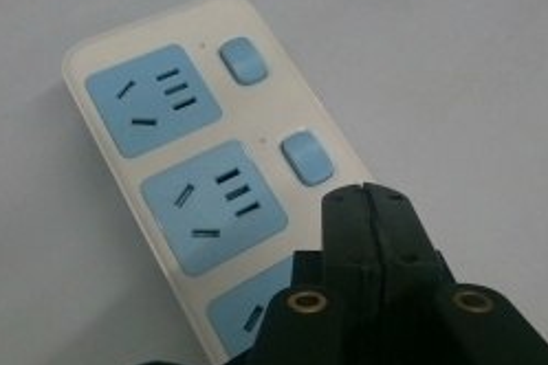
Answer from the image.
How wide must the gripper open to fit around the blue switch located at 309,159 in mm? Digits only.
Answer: 12
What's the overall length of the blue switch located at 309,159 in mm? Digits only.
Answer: 19
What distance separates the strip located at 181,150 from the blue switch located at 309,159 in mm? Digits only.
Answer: 40
